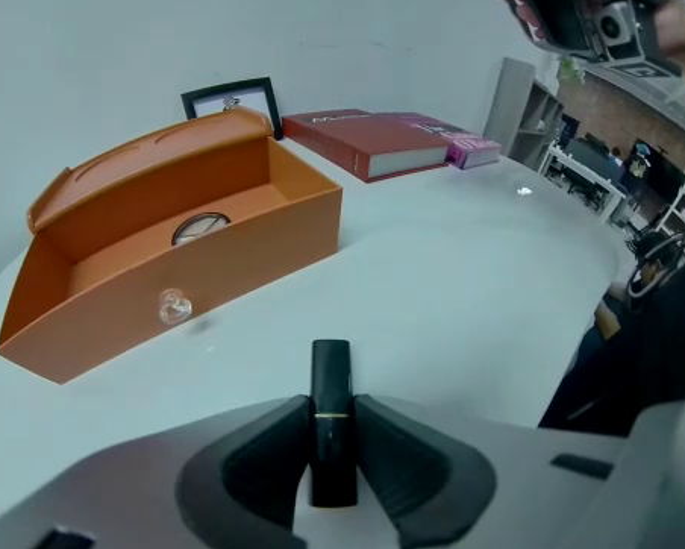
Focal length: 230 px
Where in the image do you see any box, and how far from the camera (in mm)? If it isn't there, say "unknown".
185,249, 102 mm
Please tell me the depth of the black lipstick tube as seen from the camera. Measure in mm. Just the number. If it isn't there, say "unknown".
110
What depth would a depth sensor at the camera report for the spot at pixel 244,257? Measure in mm. Just the number.
129
